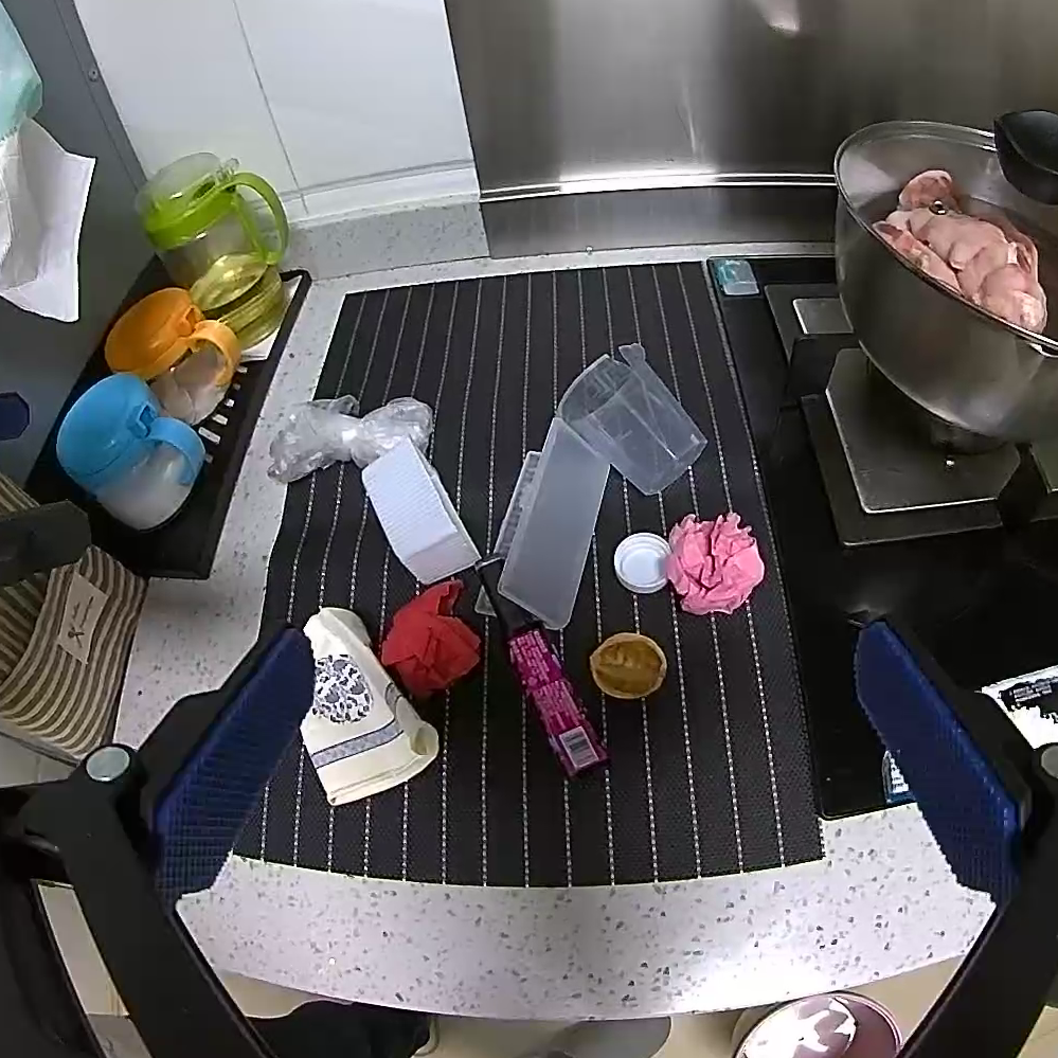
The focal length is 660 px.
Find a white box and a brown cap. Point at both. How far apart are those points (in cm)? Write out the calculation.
White box: at (419, 509), depth ≈ 33.4 cm
Brown cap: at (629, 666), depth ≈ 31.1 cm
Gap across the image ≈ 13.2 cm
Depth gap = 33.4 - 31.1 = 2.3 cm
Straight-line distance = √(gap across the image² + depth gap²) = √(13.2² + 2.3²) = 13.4 cm
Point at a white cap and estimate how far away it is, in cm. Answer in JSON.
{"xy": [642, 560], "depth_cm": 34.8}
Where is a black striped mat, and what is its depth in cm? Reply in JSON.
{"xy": [666, 807], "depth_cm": 27.7}
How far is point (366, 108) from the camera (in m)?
0.435
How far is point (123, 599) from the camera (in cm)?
33.9
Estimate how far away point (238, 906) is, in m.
0.245
